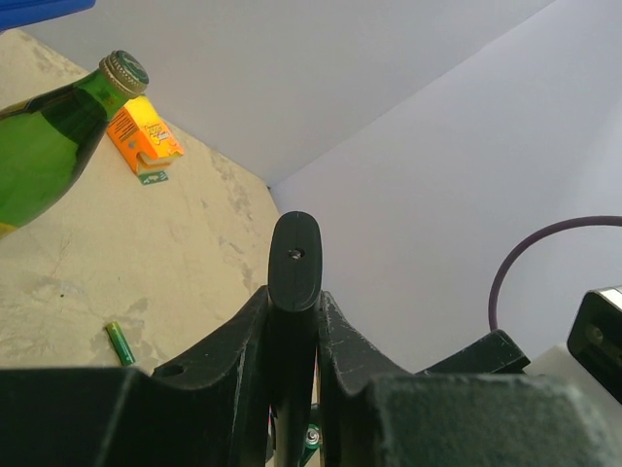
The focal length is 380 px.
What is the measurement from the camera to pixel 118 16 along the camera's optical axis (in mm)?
501

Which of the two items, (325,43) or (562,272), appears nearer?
(325,43)

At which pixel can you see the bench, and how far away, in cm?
(147, 253), 45.2 cm

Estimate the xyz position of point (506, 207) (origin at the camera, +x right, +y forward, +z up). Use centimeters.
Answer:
(41.2, 81.8, 6.2)

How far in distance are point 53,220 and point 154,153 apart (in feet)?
0.571

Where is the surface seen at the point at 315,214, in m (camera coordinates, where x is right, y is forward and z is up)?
(-0.005, 0.992, 0.057)

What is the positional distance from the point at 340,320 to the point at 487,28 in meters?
0.981

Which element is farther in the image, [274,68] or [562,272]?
[562,272]

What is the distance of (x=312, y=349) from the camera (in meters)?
0.101

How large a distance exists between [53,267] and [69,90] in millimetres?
168

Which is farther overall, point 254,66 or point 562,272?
point 562,272

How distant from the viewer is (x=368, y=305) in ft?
2.909

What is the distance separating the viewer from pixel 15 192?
0.259m

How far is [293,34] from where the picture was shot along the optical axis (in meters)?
0.645

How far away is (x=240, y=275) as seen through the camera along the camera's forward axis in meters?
0.627

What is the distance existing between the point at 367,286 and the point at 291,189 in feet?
1.119

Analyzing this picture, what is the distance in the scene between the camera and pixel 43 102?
0.799 ft

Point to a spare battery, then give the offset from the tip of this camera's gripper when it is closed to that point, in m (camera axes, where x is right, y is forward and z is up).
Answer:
[120,342], offset (-0.173, 0.197, -0.073)

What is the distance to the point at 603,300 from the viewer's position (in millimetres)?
175
